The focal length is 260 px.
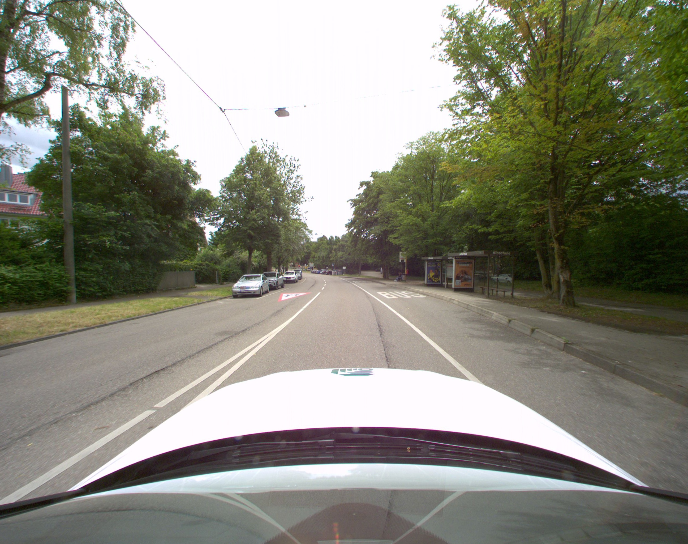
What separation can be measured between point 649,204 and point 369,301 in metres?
14.3

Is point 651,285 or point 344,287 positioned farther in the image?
point 344,287

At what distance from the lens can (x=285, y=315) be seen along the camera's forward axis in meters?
8.96

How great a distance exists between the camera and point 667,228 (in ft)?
38.0

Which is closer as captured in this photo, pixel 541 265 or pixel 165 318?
pixel 165 318

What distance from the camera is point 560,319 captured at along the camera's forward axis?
289 inches

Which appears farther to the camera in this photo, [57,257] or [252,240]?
[252,240]

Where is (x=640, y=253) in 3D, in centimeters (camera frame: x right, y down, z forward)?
(1417, -84, 1252)

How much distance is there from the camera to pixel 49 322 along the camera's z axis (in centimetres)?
709

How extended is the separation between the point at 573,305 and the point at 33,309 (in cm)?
1960

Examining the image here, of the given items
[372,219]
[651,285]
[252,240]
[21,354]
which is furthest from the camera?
[372,219]

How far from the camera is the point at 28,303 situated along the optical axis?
9889 millimetres

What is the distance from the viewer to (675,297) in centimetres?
1097

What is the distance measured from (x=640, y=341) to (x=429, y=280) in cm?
1683

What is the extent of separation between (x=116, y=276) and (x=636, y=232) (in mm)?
26073

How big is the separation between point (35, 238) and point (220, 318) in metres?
9.21

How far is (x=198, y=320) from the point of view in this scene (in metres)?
8.40

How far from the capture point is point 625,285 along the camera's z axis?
43.5 feet

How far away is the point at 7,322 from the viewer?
6758mm

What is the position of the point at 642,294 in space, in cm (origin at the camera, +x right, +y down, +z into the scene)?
(1377, 114, 1208)

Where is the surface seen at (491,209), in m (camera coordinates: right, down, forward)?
(7.07, -2.97, 12.72)

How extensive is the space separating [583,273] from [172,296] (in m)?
24.8

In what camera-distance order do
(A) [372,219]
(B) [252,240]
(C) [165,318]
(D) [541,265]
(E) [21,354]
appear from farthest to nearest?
(A) [372,219] > (B) [252,240] > (D) [541,265] > (C) [165,318] > (E) [21,354]
